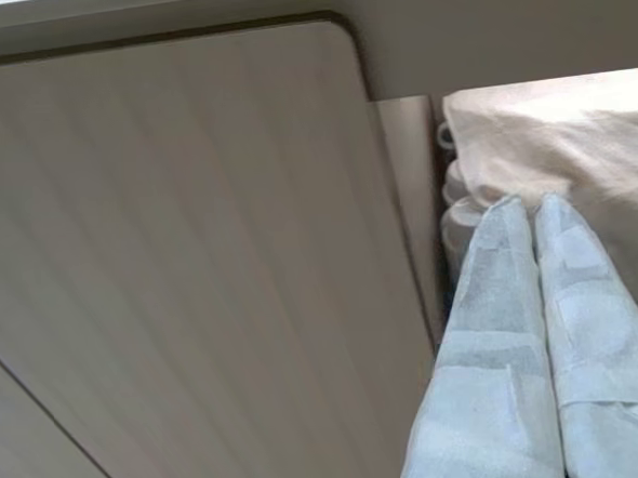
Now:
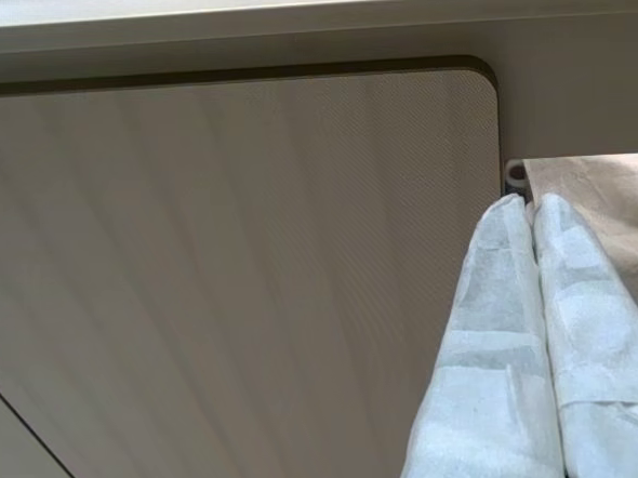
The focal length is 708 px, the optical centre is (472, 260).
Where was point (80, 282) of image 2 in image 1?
[39, 235]
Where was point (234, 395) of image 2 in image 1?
[185, 333]
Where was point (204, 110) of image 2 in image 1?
[116, 73]
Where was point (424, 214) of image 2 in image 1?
[313, 153]
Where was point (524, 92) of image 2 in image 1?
[380, 40]
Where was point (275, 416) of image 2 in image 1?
[224, 352]
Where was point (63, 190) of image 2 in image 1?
[13, 152]
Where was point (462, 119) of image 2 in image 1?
[327, 65]
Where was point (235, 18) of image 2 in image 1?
out of view
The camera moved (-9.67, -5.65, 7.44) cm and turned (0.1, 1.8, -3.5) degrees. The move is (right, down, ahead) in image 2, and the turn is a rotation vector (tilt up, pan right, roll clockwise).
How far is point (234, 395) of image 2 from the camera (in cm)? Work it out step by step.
Match in image 1: (185, 333)
Lens distortion: small
Corrected for the turn = (185, 333) rotated by (-0.1, -1.8, 3.5) degrees = (155, 317)
Disparity in x = 155 - 234 = -79 px
Pixels from centre = 155 - 472 = -317 px
Depth = (focal length · move right - pixels from centre · move ahead) / disparity = (708 · (-9.67) - (-317) · 7.44) / (-79) = (-6846.36 - (-2358.48)) / (-79) = -4487.88 / (-79) = 56.8 cm
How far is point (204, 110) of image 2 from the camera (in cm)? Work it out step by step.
Match in image 1: (116, 73)
Lens distortion: small
Corrected for the turn = (116, 73) rotated by (-0.1, -1.8, 3.5) degrees = (100, 49)
Disparity in x = 100 - 204 = -104 px
Pixels from centre = 100 - 472 = -372 px
Depth = (focal length · move right - pixels from centre · move ahead) / disparity = (708 · (-9.67) - (-372) · 7.44) / (-104) = (-6846.36 - (-2767.68)) / (-104) = -4078.68 / (-104) = 39.2 cm
